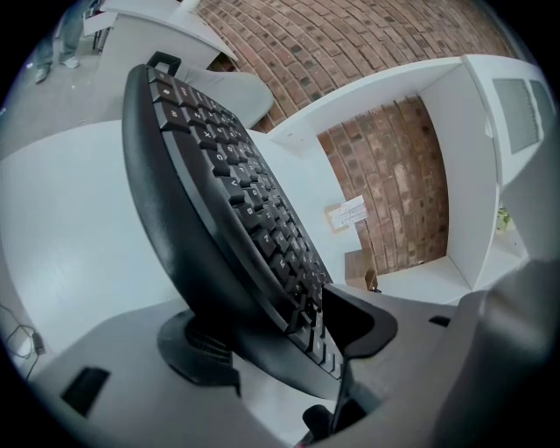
From where the picture was taken, the surface at (335,113) is about 26 centimetres away.
The z-distance from the camera to the surface at (372,192) is 48 centimetres.
From the viewpoint of this photo, the surface at (395,237) is 52 centimetres away.
Looking through the camera, the surface at (346,151) is about 46 centimetres away.
Of the surface at (381,203) and the surface at (289,161), the one sitting further away is the surface at (381,203).
The range from the camera to the surface at (391,269) is 59 centimetres.
